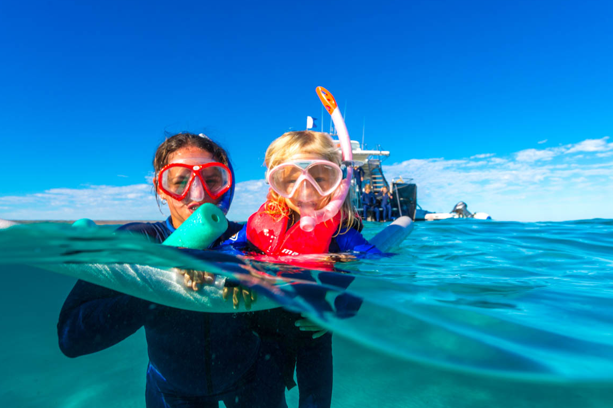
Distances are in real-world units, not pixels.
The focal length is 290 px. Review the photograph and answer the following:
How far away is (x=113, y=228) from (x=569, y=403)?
3584mm

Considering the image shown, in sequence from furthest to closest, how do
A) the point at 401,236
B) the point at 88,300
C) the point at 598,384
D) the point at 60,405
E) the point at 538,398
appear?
1. the point at 401,236
2. the point at 60,405
3. the point at 538,398
4. the point at 88,300
5. the point at 598,384

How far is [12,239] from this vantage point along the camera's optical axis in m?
1.49

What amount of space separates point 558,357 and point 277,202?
2.29 m

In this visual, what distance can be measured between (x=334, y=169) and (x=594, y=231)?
9837 mm

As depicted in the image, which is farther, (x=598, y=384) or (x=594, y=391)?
(x=594, y=391)

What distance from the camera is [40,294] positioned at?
308 cm

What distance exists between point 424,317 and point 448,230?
8941mm

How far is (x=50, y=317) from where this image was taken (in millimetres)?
2749

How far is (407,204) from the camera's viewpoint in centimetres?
3287

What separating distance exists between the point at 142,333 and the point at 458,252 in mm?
4880

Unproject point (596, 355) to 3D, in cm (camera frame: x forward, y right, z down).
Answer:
(139, 137, 72)

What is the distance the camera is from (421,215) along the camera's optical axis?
113 feet

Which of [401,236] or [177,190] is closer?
[177,190]

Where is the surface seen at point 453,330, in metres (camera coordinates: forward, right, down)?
(1.54, 0.77, 0.67)

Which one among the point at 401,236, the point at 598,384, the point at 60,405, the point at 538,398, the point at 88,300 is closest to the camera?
the point at 598,384

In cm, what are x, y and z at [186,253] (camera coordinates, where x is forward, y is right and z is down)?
(159, -65, 27)

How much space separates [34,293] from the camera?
10.1 feet

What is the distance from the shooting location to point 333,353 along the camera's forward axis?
340cm

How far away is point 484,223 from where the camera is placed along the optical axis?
39.8 feet

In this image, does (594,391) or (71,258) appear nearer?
(71,258)

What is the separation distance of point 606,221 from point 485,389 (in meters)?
15.0

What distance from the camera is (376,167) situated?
33.2 meters
